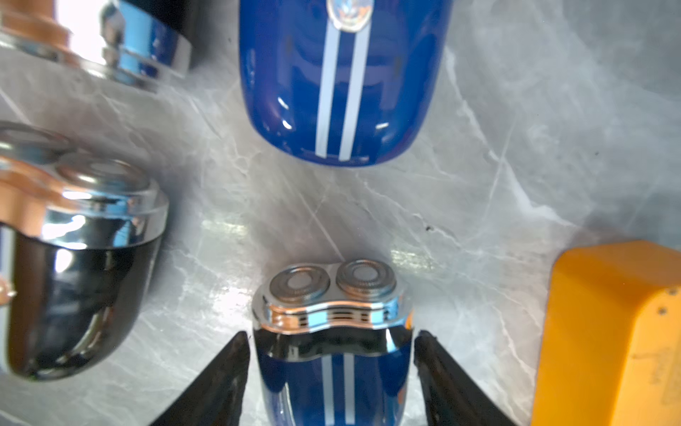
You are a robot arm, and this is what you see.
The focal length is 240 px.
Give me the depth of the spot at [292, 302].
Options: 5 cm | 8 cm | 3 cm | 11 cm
8 cm
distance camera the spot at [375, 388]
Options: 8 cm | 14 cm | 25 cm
8 cm
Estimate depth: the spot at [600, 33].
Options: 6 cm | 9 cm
9 cm
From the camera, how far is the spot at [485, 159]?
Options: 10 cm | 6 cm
10 cm
